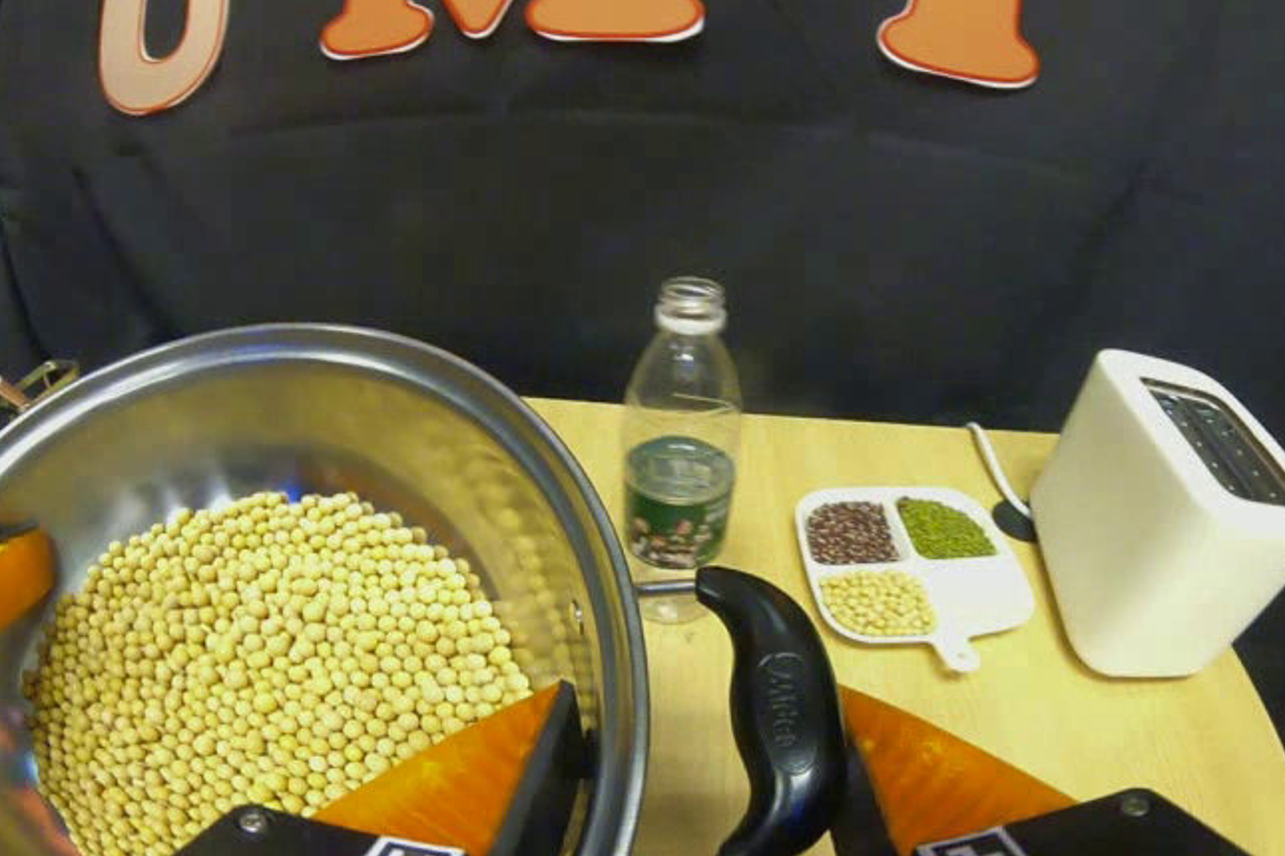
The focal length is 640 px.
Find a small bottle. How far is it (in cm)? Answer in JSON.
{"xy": [682, 393], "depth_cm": 29.1}
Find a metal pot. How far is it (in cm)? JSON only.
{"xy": [256, 409], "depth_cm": 20.5}
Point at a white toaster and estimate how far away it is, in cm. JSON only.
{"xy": [1178, 508], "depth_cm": 26.1}
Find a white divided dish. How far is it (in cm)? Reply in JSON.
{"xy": [973, 582], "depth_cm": 38.2}
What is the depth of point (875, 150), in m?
0.52
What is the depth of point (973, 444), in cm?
57.2
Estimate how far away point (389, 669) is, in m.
0.17
